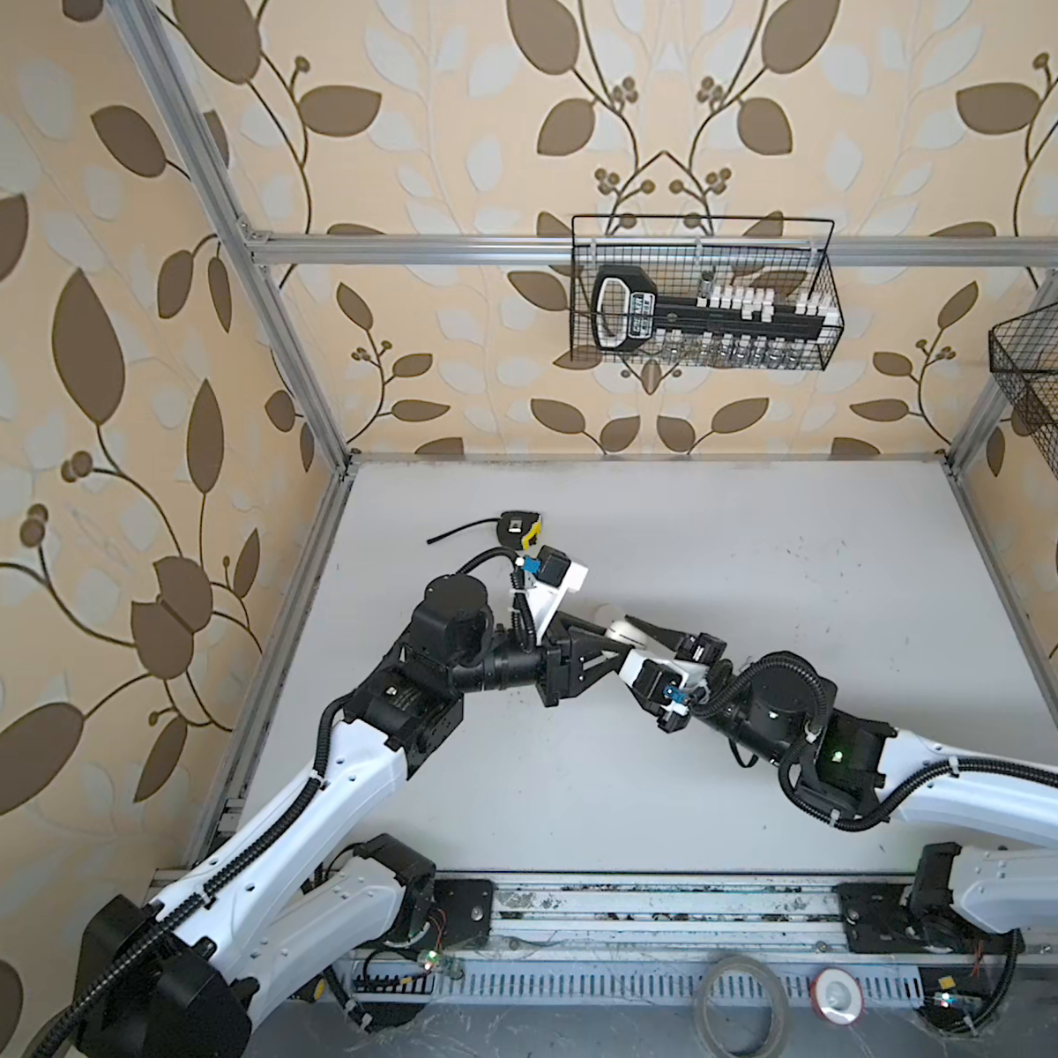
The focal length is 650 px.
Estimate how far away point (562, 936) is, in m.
0.739
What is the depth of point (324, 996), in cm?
70.1
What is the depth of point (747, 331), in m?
0.864
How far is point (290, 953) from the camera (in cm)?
50.7
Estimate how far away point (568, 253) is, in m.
0.905
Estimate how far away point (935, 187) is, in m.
0.876
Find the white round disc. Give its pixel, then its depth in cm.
(838, 995), 70.0 cm
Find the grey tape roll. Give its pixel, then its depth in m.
(721, 965), 0.688 m
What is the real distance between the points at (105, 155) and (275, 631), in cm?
67.0
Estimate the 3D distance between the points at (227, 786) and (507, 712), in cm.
39.3
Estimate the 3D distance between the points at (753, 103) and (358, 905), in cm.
97.9
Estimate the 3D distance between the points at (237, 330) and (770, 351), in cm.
76.4
